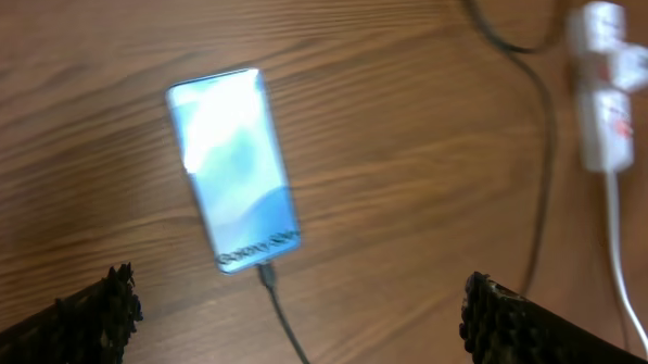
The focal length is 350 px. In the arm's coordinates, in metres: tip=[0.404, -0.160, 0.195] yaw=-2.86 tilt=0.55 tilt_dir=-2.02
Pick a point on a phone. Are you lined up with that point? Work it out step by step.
Phone: pixel (217, 103)
Spot straight below the gripper: (204, 198)
Offset right in the picture ≈ 0.010 m
Offset up in the picture ≈ 0.075 m
Picture right, in the arm's axes = (cos(yaw), sin(yaw)) = (cos(-2.86), sin(-2.86)) = (-0.961, -0.278)
Picture up, in the arm's axes = (-sin(yaw), cos(yaw)) = (0.278, -0.961)
Move = offset right × picture right + offset up × picture up = 0.010 × (-0.961, -0.278) + 0.075 × (0.278, -0.961) = (0.011, -0.075) m
Goal = tip + move = (0.404, -0.160) + (0.011, -0.075) = (0.415, -0.235) m
Distance to move = √(0.011² + (-0.075)²) = 0.076 m
Lined up (within 0.02 m)? 0.076 ≥ 0.02, so no
